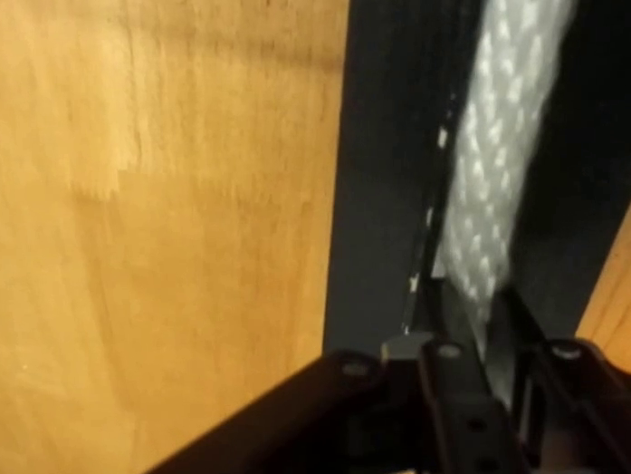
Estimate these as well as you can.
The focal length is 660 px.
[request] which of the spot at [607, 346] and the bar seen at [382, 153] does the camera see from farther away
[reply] the spot at [607, 346]
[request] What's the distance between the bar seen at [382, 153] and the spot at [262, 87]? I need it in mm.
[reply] 81 mm
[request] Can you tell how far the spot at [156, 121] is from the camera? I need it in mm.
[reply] 240 mm
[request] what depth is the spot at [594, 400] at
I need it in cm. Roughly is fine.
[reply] 10 cm
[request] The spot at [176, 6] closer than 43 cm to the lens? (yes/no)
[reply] yes
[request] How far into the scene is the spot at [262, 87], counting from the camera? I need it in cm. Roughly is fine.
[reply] 22 cm
